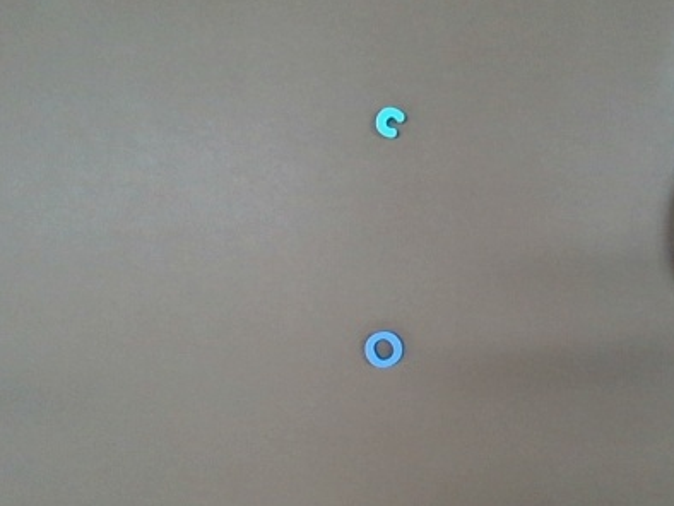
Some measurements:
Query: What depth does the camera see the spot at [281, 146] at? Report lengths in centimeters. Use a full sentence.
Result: The z-distance from the camera to the spot at [281, 146] is 58 centimeters.
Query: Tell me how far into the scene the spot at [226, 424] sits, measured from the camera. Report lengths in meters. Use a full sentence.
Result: Measured from the camera, the spot at [226, 424] is 0.60 meters away.
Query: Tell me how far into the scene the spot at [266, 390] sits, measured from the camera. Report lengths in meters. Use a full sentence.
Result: The distance from the camera to the spot at [266, 390] is 0.60 meters.
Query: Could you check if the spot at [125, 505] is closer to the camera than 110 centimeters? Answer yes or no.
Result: yes
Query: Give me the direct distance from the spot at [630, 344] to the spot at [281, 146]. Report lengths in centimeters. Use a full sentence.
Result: The distance separating the spot at [630, 344] and the spot at [281, 146] is roughly 35 centimeters.
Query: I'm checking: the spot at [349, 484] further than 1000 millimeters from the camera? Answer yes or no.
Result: no
